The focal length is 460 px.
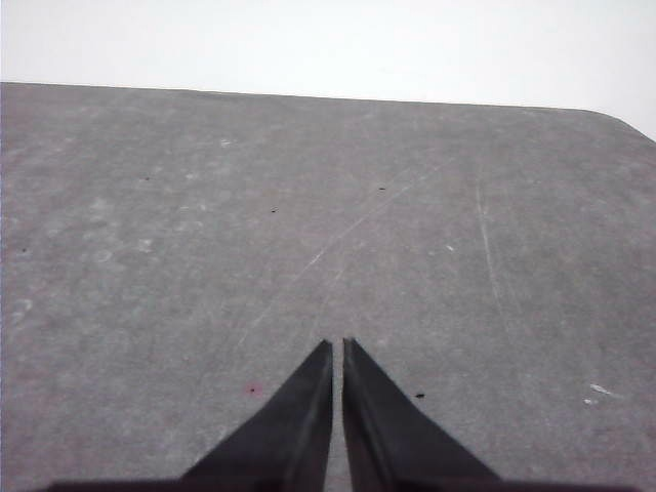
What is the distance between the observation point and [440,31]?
2.096 ft

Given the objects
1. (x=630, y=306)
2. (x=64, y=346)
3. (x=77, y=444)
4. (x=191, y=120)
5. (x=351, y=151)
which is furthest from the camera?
(x=191, y=120)

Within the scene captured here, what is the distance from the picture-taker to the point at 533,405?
25.0 cm

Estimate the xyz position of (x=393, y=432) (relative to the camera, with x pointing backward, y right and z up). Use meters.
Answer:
(-0.079, 0.010, -0.032)

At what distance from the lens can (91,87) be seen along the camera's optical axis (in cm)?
67.0

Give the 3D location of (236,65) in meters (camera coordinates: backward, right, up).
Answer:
(-0.670, -0.145, 0.259)

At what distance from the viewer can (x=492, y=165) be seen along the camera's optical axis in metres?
0.515

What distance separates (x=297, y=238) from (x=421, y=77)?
0.413 m

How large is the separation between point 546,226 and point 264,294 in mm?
258

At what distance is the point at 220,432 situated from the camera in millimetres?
227

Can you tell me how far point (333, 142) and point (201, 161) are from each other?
154 mm

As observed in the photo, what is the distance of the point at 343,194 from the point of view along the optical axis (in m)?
0.441

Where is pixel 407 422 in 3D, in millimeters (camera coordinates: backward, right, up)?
(-82, 12, -31)

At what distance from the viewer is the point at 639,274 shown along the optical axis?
1.172ft

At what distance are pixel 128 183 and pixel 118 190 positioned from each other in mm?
14

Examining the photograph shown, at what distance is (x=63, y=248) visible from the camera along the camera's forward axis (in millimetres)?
344

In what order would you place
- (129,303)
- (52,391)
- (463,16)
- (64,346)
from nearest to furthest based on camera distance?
(52,391) → (64,346) → (129,303) → (463,16)

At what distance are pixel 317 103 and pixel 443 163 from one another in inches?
9.66

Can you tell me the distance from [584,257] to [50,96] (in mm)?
668

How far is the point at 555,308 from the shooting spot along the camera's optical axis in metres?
0.319

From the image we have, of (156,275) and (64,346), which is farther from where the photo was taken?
(156,275)

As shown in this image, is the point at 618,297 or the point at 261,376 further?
the point at 618,297

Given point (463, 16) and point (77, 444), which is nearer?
point (77, 444)
